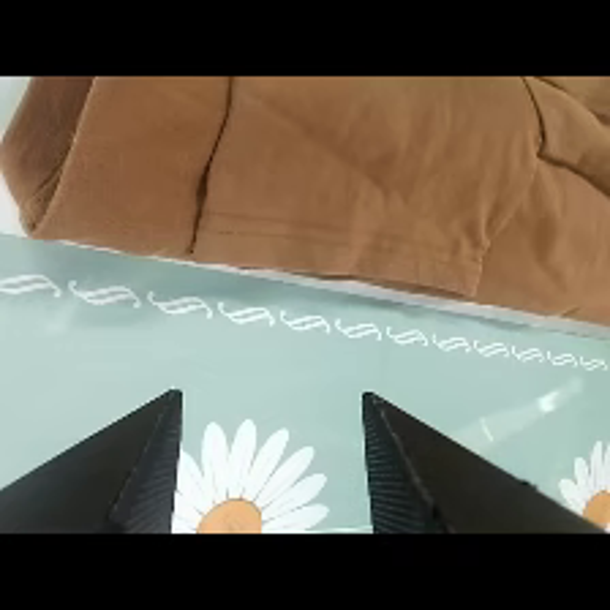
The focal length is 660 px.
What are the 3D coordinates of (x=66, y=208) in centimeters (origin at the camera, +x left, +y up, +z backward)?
(8.4, 4.1, -25.2)

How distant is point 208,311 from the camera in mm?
311

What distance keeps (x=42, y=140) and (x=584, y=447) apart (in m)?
0.415

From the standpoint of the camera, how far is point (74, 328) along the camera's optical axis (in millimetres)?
282

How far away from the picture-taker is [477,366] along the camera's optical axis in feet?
1.332

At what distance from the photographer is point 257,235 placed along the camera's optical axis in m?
0.296

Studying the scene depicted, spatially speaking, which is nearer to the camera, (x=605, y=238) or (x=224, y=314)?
(x=224, y=314)

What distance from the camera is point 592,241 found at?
1.328 feet

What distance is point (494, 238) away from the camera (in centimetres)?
37.4

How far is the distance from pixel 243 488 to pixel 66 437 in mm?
95

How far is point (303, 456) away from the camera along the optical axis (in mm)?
351

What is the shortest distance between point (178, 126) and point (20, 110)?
6.1 centimetres

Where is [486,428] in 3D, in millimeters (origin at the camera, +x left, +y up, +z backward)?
(-129, -73, -418)

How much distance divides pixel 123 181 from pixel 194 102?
4.6 centimetres

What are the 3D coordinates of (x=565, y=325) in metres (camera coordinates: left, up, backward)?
(-0.189, -0.007, -0.440)

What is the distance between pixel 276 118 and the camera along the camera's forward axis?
297 millimetres

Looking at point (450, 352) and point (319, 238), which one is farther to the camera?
point (450, 352)

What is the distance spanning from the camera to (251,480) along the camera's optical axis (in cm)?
33.7

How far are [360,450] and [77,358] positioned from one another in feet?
0.553

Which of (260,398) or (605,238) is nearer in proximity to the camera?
(260,398)

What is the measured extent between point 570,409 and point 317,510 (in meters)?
0.211
